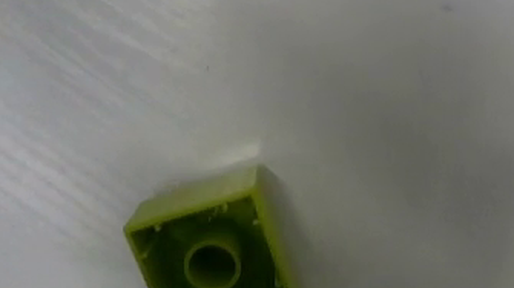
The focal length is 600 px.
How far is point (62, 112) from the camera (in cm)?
14.7
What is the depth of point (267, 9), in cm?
13.6
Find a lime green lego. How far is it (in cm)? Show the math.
Location: (206, 244)
Edge pixels: (147, 286), (282, 251)
Size in pixels = sqrt((282 - 147)^2 + (286 - 251)^2) = 139 px
Actual size ≈ 3.2 cm
Distance from the camera = focal length * actual size / size in pixels = 600 * 3.2 / 139 = 13.8 cm
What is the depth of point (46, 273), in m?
0.164
